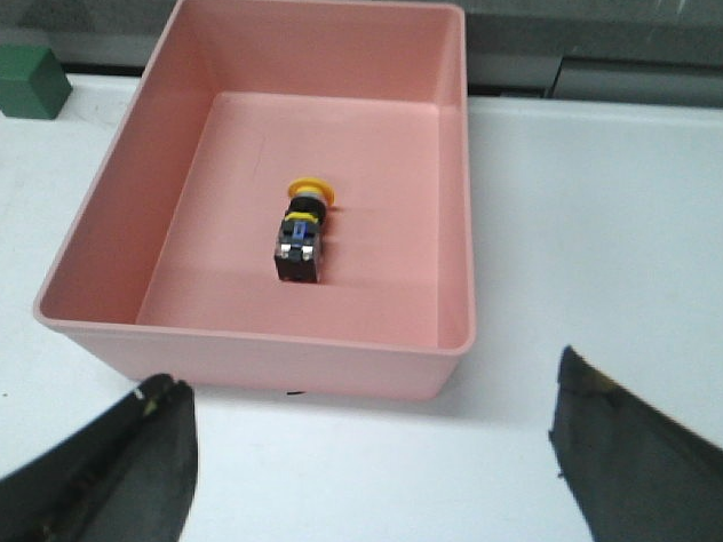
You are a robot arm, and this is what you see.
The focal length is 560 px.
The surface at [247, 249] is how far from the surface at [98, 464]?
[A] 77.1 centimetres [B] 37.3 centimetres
B
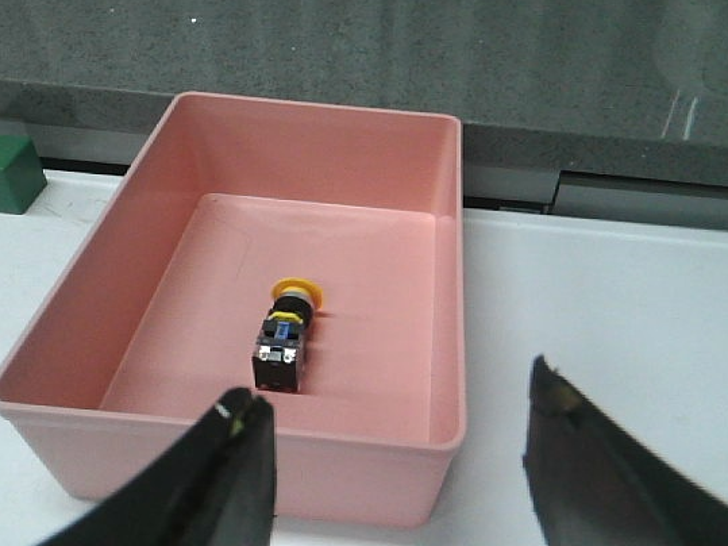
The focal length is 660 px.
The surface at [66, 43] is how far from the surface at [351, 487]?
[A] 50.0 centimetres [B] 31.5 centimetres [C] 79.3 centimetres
A
